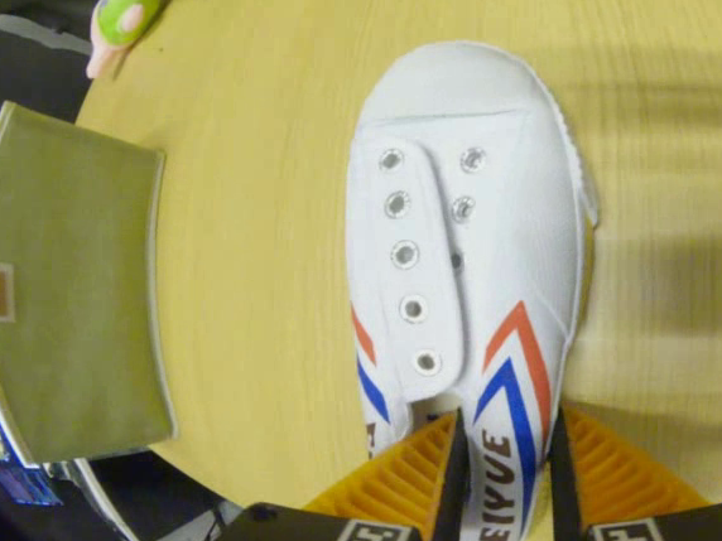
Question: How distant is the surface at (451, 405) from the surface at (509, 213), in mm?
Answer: 78 millimetres.

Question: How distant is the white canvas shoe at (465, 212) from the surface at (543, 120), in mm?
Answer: 44 millimetres.

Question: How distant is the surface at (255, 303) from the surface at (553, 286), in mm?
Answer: 174 millimetres.

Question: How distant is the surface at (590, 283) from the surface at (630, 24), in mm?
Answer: 147 millimetres.

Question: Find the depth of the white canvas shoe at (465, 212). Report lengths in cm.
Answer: 12.4 centimetres.

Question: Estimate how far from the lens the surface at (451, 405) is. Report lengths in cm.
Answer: 13.3 centimetres.

